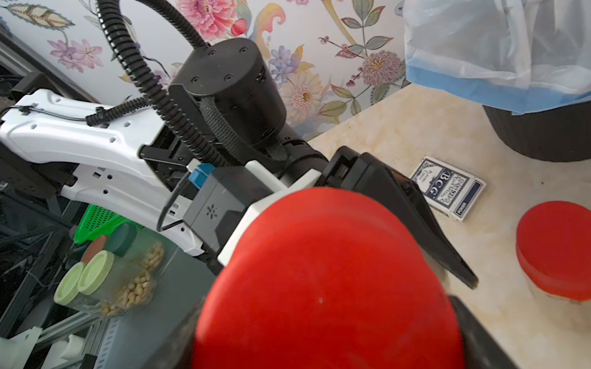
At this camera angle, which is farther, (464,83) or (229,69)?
(464,83)

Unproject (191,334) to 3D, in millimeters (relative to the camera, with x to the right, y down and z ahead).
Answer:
(-24, 32, 87)

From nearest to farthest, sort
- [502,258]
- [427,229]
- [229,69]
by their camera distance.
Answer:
[427,229]
[229,69]
[502,258]

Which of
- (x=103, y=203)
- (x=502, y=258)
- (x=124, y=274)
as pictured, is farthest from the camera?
(x=124, y=274)

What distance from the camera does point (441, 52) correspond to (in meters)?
0.311

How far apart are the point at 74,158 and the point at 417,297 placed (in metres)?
0.352

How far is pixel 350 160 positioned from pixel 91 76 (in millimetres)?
717

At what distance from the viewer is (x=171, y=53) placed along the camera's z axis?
2.211 ft

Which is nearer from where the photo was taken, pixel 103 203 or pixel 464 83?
pixel 464 83

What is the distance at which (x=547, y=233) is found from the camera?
0.263 metres

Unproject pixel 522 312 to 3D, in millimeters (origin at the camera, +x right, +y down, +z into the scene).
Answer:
(251, 129, 361)

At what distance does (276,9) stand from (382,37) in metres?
0.226

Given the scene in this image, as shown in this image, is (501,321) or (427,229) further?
(501,321)

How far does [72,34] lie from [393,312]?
0.787 meters

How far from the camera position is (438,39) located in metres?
0.302

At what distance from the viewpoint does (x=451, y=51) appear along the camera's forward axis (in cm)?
30.4

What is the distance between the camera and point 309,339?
0.255 feet

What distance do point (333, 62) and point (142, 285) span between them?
24.86 inches

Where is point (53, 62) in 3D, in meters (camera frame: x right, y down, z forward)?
(-0.490, -0.236, 0.689)

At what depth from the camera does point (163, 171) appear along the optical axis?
30.5 centimetres

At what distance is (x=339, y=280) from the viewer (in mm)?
77

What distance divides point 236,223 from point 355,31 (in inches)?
23.82

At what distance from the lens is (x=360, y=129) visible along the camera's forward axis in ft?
2.221
